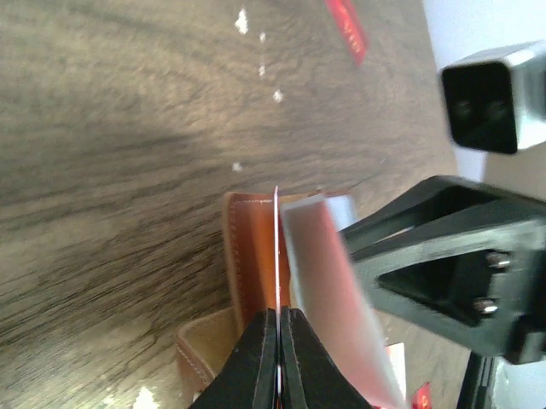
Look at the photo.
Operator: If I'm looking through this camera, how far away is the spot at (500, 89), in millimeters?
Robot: The depth is 136 millimeters.
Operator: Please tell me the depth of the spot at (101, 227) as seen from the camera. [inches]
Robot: Its depth is about 4.5 inches.
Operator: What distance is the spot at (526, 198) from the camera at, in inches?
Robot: It's about 5.7 inches away.
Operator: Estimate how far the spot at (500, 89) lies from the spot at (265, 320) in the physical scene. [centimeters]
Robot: About 13.3 centimeters.
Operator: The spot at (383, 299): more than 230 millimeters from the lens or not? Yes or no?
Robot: No.
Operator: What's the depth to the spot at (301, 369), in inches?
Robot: That's 2.4 inches.
